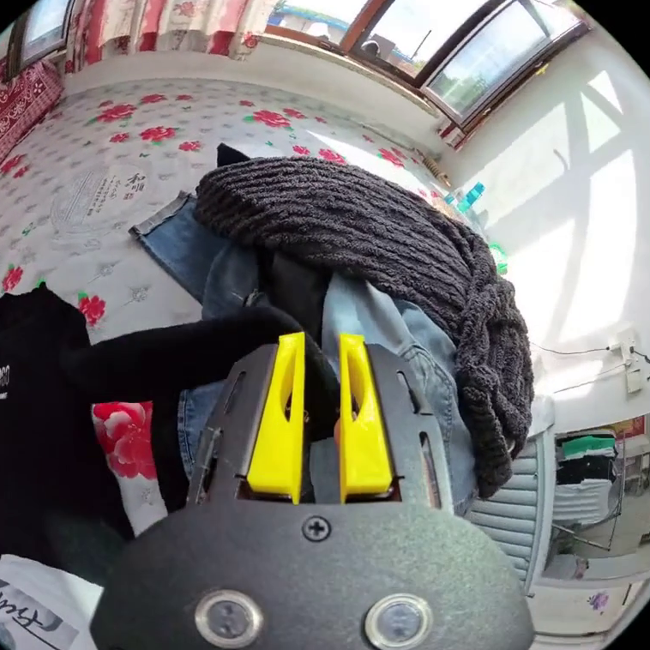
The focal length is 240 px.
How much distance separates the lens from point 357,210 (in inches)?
12.74

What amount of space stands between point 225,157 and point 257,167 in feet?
1.218

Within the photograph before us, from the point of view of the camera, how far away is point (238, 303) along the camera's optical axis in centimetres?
40.1

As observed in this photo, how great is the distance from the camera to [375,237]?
31.2 cm

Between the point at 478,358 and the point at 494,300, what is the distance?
8.9 cm

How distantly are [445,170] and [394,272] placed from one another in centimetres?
195.1

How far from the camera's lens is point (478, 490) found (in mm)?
231

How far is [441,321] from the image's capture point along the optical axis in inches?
10.80

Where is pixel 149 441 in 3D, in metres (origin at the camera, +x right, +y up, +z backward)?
(-0.323, -0.210, -0.337)

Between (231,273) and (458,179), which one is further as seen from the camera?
(458,179)

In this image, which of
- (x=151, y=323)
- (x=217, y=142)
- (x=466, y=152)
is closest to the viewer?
(x=151, y=323)

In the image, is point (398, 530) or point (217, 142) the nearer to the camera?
point (398, 530)

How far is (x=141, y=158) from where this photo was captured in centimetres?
55.0

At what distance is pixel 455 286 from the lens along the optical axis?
292 millimetres

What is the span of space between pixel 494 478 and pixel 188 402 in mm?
481

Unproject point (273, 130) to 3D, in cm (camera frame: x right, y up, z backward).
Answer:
(-21.6, 88.7, -88.5)

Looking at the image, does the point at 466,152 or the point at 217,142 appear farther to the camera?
the point at 466,152

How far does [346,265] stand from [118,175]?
0.801 m

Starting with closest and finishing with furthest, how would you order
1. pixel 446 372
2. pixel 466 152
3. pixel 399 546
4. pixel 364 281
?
pixel 399 546 → pixel 446 372 → pixel 364 281 → pixel 466 152

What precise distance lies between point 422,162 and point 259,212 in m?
1.902

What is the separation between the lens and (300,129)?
99.1cm

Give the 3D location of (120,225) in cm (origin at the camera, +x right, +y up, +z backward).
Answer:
(-52.0, 27.2, -45.5)

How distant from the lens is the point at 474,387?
0.223m
